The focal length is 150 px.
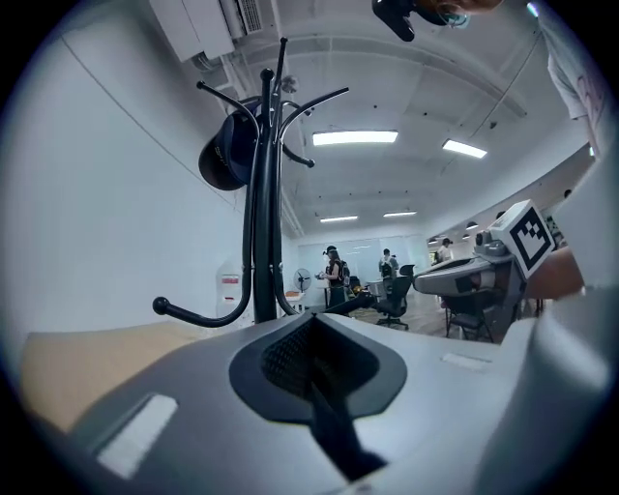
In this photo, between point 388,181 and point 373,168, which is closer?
point 373,168

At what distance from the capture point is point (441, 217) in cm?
392.3

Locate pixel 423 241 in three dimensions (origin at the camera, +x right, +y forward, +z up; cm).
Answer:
(407.5, 458.6, 11.1)

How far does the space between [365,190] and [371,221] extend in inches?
49.32

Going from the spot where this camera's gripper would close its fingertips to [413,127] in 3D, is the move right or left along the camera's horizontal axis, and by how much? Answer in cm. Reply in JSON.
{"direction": "right", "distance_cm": 196.9}

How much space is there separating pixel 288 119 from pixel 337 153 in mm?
3158

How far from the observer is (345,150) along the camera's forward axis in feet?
9.113

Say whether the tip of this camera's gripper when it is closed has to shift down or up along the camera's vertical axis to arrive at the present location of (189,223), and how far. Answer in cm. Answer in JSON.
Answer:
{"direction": "up", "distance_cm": 25.0}

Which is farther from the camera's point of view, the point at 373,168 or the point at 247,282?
the point at 373,168

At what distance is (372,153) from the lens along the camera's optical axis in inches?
111.65

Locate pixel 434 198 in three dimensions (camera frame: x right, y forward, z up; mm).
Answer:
(4207, 4004, 1560)

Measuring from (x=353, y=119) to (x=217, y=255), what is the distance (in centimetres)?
300.3

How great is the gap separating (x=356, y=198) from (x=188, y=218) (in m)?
4.726

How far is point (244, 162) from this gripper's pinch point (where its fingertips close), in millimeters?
286

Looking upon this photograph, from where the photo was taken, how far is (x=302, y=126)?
2.171 metres

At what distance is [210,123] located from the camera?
1.307 meters

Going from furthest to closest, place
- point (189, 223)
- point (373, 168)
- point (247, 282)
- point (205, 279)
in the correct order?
point (373, 168)
point (205, 279)
point (189, 223)
point (247, 282)

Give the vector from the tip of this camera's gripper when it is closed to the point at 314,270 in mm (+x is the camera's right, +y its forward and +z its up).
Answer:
(110, 4999, -867)

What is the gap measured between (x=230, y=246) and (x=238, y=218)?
48.0cm

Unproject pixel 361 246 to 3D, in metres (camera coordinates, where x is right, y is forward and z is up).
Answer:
(1.769, 5.040, -0.064)

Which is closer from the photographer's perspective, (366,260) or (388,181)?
(388,181)

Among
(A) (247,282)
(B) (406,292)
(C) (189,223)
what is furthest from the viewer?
(B) (406,292)

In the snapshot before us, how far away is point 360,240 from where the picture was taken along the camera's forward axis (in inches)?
199.87

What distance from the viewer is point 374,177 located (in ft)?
12.054

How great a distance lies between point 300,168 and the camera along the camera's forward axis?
3302 mm

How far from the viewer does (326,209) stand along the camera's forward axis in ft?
17.092

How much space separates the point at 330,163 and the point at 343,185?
3.298 feet
